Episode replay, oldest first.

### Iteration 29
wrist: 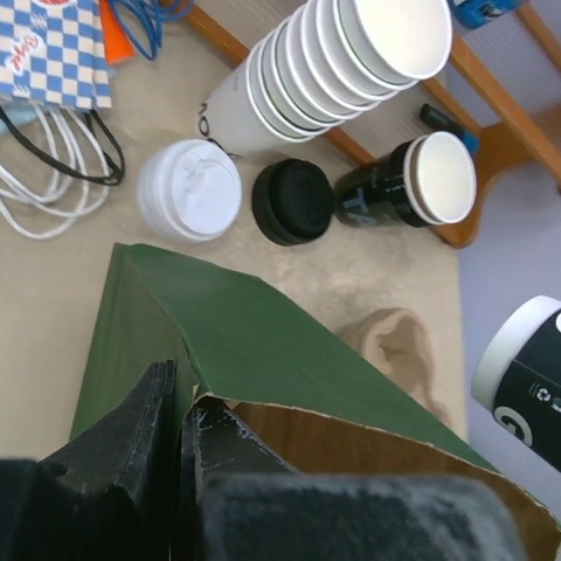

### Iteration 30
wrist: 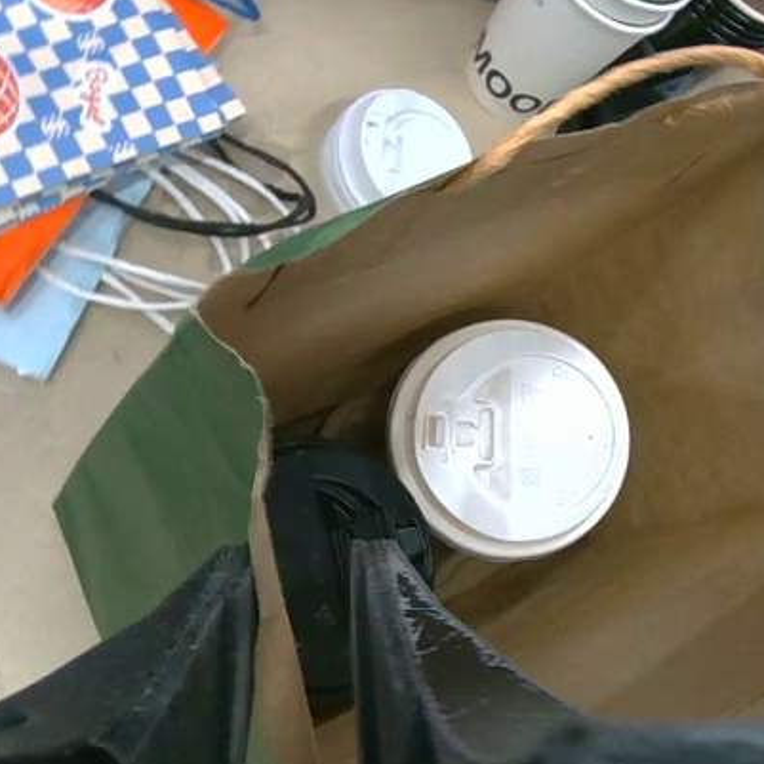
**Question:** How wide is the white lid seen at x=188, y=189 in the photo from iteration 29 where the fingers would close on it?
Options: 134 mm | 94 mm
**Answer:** 94 mm

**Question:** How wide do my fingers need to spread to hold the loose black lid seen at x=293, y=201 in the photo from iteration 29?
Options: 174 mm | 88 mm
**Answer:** 88 mm

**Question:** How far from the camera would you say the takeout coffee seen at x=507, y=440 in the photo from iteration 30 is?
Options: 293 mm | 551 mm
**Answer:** 293 mm

